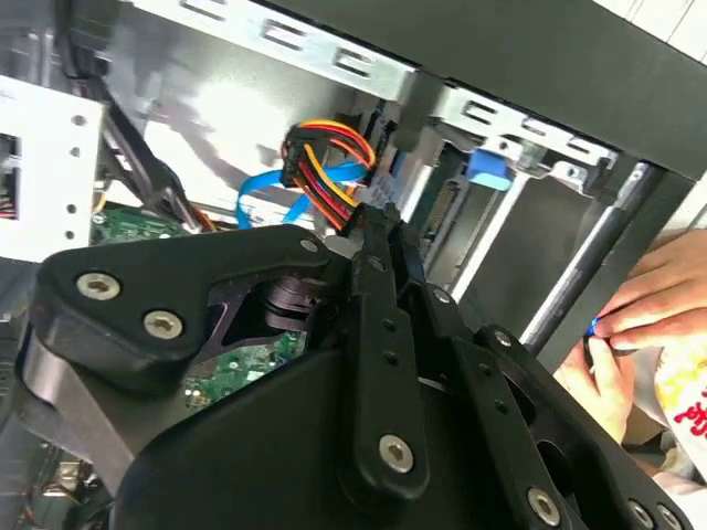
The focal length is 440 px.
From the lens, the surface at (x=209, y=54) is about 11 inches away.
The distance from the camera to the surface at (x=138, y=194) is 9 inches.
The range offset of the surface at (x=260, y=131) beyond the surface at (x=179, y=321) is 9 inches.
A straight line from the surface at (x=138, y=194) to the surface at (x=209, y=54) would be 4 inches long.
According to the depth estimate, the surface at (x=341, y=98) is 12 inches from the camera.
